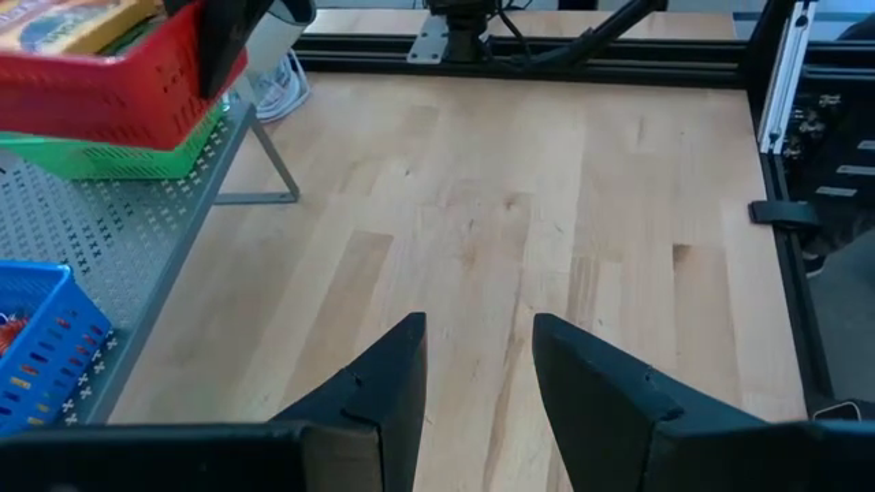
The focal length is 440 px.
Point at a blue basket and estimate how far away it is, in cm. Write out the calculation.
Location: (47, 360)
Edge pixels: (55, 265), (55, 417)
Size in pixels = 417 − 265 = 152 px
Physical size ≈ 9.0 cm
Distance = focal length × physical size ÷ size in pixels = 440 × 9.0 ÷ 152 = 26.1 cm
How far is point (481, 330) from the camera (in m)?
0.405
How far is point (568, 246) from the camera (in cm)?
44.5
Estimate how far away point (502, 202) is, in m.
0.487
